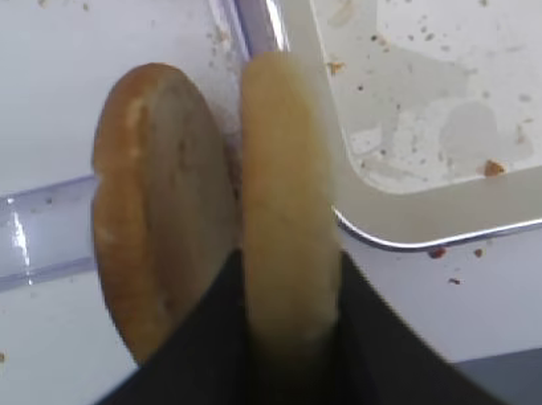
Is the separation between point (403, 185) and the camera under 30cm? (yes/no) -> Yes.
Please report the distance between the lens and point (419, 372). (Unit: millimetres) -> 78
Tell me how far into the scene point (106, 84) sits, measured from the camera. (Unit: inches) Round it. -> 9
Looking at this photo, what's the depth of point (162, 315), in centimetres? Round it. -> 15
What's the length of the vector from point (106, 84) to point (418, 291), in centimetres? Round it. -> 13
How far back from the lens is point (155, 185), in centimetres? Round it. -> 15
